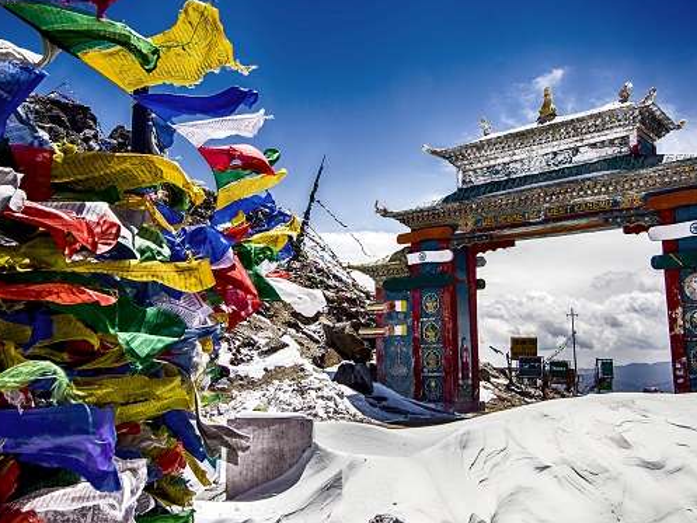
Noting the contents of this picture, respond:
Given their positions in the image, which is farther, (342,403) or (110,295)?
(342,403)

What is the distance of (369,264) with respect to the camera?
1706 cm

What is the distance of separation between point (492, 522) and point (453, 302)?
1059cm

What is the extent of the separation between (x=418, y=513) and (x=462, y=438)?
5.14 feet

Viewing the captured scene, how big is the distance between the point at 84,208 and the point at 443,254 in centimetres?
1403

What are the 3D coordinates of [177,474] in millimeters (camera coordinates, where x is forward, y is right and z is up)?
(3142, -915, -1146)

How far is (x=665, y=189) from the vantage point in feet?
40.3

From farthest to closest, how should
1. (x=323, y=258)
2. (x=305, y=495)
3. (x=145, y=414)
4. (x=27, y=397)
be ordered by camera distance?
(x=323, y=258) → (x=305, y=495) → (x=145, y=414) → (x=27, y=397)

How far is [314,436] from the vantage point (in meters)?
7.62

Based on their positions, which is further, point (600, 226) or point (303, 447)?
point (600, 226)

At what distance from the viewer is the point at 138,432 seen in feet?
8.45

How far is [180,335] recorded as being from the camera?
239cm

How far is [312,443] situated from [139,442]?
508 centimetres

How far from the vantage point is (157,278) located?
2.33 m

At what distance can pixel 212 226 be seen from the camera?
10.3ft

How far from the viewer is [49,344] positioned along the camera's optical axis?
229 cm

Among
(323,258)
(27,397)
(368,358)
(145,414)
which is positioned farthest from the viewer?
(323,258)

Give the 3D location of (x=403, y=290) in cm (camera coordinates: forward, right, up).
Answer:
(1643, 158, -85)

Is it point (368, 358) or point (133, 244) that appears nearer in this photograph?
point (133, 244)

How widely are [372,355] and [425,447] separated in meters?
12.3

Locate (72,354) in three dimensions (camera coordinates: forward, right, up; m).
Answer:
(2.40, -1.11, -0.38)

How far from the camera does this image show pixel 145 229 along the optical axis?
8.42 feet

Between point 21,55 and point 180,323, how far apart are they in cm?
125
